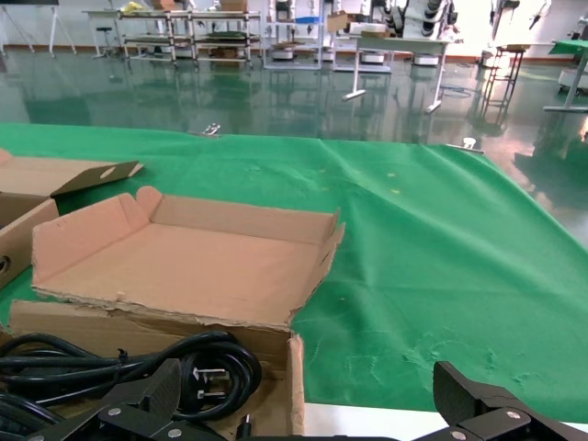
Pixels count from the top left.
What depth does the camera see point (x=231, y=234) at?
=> 429 millimetres or so.
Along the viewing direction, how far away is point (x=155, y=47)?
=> The depth is 4974 millimetres.
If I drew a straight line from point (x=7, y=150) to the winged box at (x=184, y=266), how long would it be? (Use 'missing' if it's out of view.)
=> Around 546 millimetres, point to point.
